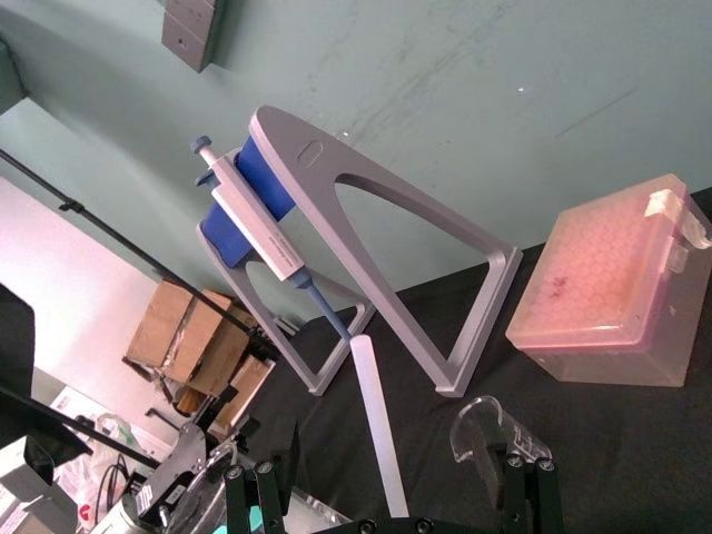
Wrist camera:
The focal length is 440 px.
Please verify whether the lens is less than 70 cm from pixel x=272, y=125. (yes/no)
Yes.
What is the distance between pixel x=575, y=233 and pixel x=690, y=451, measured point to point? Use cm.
14.4 cm.
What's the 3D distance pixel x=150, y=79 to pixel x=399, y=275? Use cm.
75.4 cm.
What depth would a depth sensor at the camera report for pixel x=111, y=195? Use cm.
175.1 cm.
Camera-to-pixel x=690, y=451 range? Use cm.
20.5 cm.
